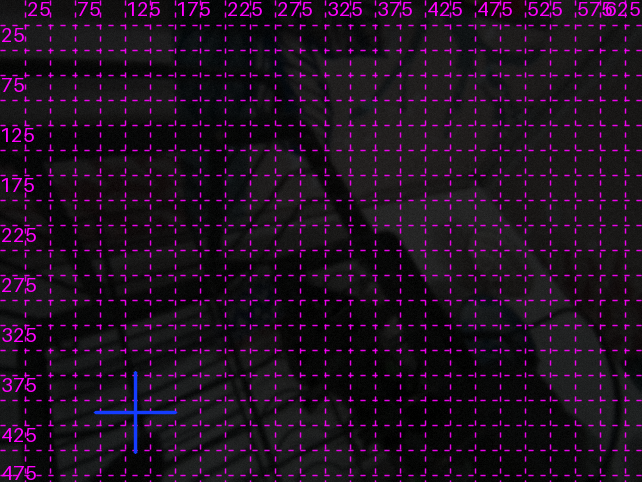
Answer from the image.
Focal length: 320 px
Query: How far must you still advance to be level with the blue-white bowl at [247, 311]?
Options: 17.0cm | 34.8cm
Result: 17.0cm
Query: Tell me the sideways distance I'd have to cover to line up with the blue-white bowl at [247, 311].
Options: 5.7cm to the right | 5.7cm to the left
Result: 5.7cm to the left
